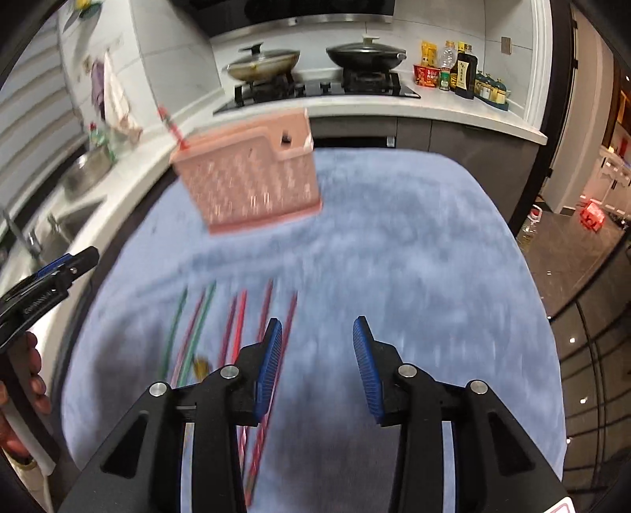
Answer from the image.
Operator: How far does the point at (292, 90) lie from the point of view of this shot in millimeters? No need to be exact. Format: JSON
Robot: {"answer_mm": 805}
Operator: So how far away from us is the point at (308, 351) in this picture in millimeters? No need to be exact. Format: JSON
Robot: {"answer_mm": 233}
Operator: Find which of the point at (427, 348) and the point at (468, 187) lies farther from the camera. Format: JSON
Robot: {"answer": "point at (468, 187)"}
Operator: So is the point at (482, 352) further from the camera than 100 mm, would you say? Format: JSON
Robot: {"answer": true}
Operator: Which one is deeper in the image, the point at (387, 183) or the point at (483, 335)? Format: JSON
Robot: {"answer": "point at (387, 183)"}
Operator: Say how far the point at (387, 183) is from the point at (292, 90). [millimeters] No need to be exact. Format: JSON
Robot: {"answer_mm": 739}
